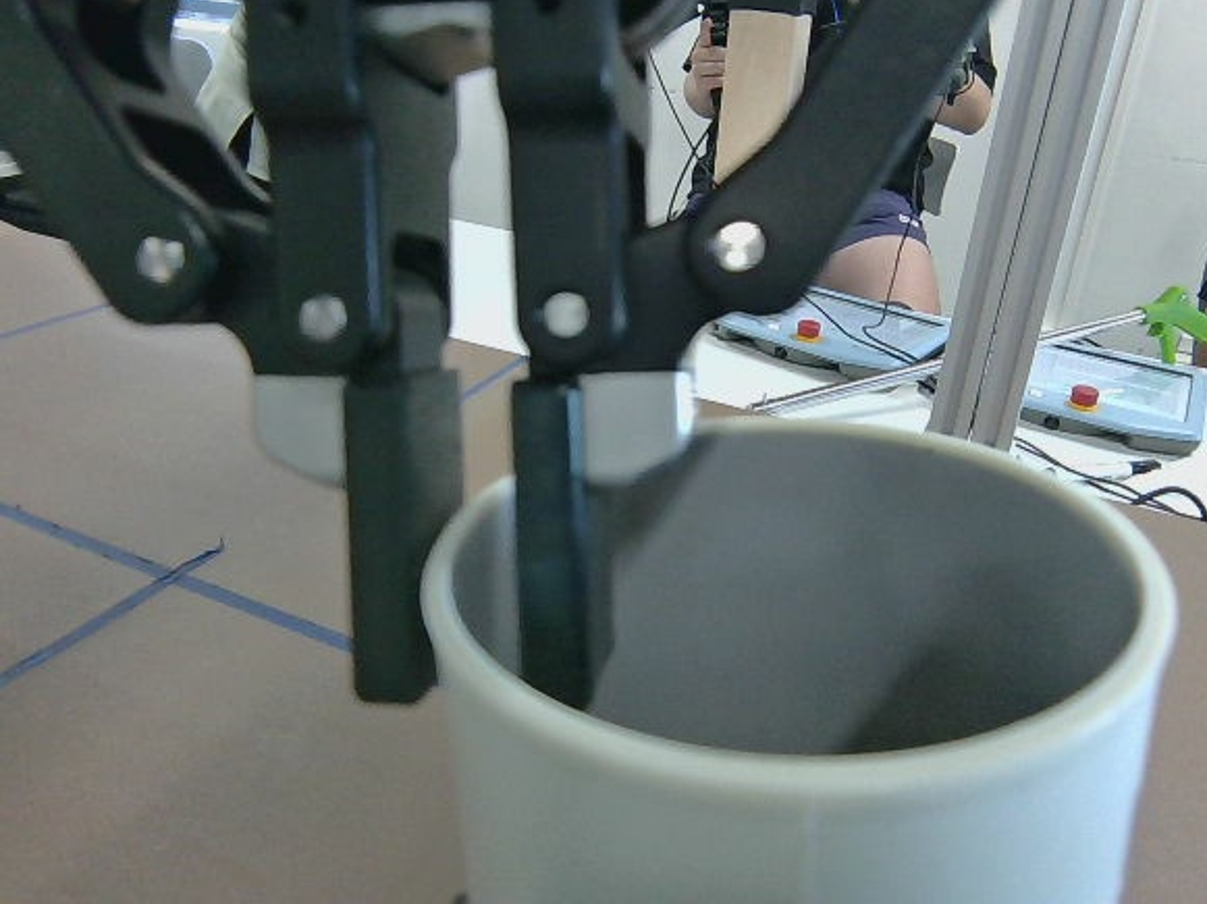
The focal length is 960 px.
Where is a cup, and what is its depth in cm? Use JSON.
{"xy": [832, 801], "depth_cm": 8.2}
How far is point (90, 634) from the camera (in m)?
0.50
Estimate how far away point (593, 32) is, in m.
0.10
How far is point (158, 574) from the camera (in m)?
0.55
